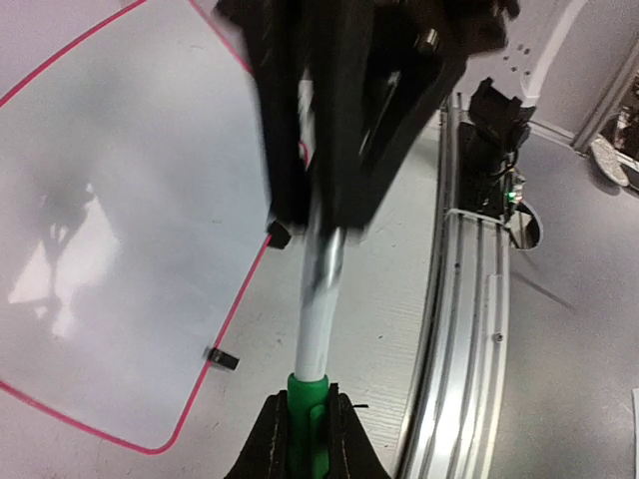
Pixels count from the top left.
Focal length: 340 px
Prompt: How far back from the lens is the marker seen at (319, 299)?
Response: 79 mm

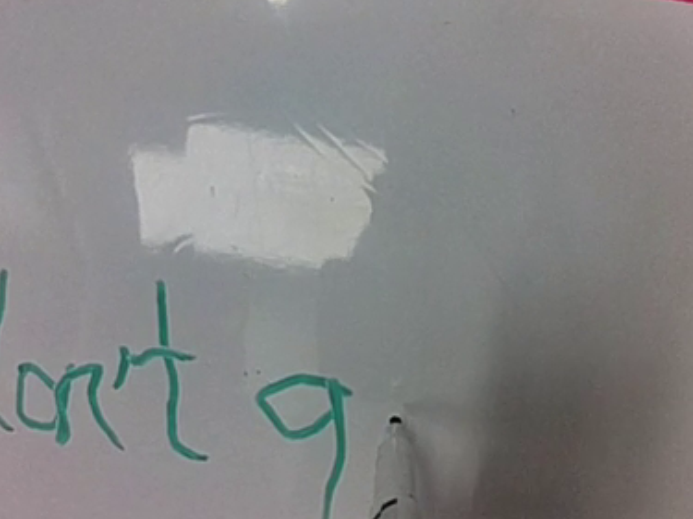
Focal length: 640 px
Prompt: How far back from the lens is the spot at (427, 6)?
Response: 129 mm

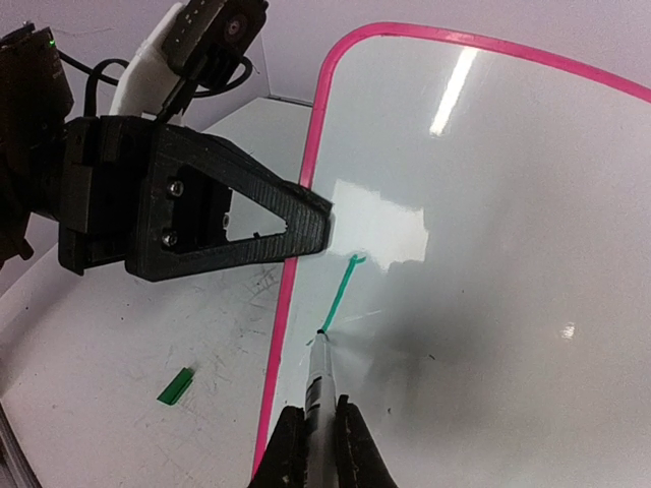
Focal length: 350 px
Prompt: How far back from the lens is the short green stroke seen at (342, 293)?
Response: 133 mm

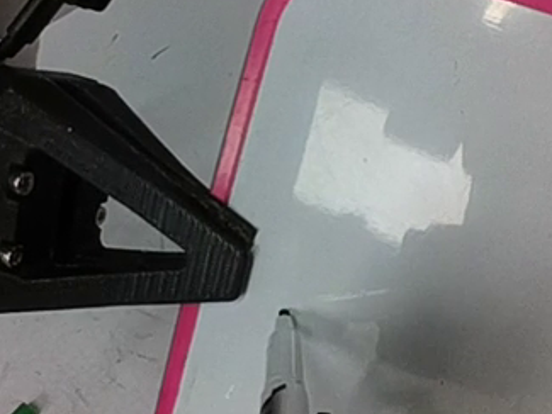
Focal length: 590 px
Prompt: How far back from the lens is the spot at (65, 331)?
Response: 361 mm

